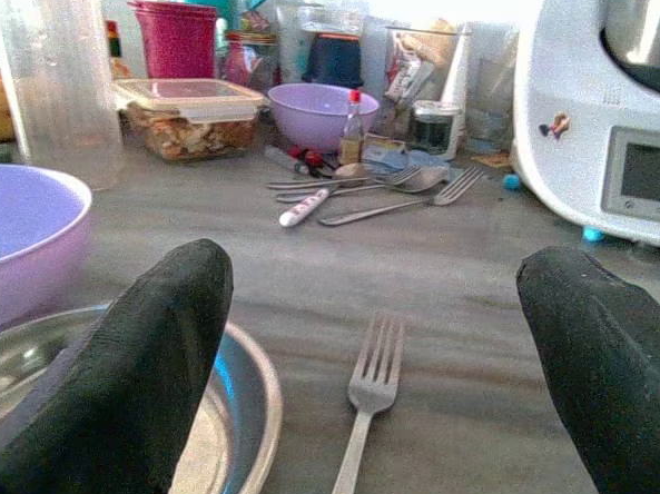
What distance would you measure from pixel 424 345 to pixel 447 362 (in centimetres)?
1.6

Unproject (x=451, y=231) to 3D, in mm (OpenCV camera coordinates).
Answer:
(104, -13, 382)

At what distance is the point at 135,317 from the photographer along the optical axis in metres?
0.067

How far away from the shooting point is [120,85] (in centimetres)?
44.9

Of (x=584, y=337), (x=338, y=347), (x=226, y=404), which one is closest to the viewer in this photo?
(x=584, y=337)

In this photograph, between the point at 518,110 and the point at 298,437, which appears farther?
the point at 518,110

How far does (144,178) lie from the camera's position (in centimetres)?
43.3

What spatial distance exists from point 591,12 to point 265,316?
41.5 centimetres

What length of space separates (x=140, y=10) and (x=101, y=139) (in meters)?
0.250

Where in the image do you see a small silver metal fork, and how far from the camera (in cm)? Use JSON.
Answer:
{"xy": [366, 408], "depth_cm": 19.9}

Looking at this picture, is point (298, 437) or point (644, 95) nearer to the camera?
point (298, 437)

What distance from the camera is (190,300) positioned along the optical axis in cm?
7.7

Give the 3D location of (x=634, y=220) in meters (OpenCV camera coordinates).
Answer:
(0.251, -0.021, 0.359)

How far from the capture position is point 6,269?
7.13 inches

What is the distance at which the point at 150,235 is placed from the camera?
0.334 meters

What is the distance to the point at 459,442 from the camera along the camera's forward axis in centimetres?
19.0

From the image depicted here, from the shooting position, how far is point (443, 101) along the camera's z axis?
1.882 ft

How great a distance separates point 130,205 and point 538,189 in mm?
350
